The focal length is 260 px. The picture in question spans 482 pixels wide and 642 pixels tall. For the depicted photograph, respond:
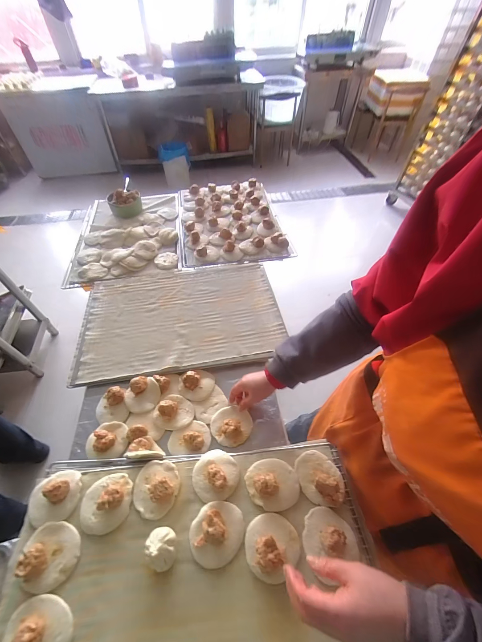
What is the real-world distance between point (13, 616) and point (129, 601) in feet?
0.567

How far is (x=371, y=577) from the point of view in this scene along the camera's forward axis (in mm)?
296

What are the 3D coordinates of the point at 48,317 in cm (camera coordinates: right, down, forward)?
(-128.3, -2.3, 163.7)

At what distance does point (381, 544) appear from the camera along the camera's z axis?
439 mm

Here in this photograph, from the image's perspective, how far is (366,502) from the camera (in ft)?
1.499

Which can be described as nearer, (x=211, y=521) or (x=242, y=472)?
(x=211, y=521)

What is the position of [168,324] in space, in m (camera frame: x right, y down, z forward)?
(-0.225, 0.011, 0.772)

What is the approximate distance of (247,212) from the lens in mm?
1182

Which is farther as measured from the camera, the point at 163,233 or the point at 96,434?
the point at 163,233

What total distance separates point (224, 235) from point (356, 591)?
1.020 metres

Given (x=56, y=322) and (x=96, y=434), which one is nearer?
(x=96, y=434)

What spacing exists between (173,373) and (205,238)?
612 millimetres

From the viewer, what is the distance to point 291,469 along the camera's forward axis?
494 millimetres

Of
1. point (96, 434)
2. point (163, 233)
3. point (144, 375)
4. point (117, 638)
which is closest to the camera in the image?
point (117, 638)

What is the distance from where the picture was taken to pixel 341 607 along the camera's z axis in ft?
0.914

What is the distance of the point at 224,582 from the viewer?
0.394 meters

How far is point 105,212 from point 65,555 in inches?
50.35

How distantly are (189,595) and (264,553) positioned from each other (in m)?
0.139

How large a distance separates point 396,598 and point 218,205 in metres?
1.269

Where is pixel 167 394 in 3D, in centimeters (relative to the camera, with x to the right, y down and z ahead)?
(-19.0, 18.6, 63.3)

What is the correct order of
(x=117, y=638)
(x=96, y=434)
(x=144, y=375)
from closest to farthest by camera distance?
(x=117, y=638), (x=96, y=434), (x=144, y=375)

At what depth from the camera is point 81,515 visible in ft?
1.416

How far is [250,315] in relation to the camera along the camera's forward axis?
0.798 metres
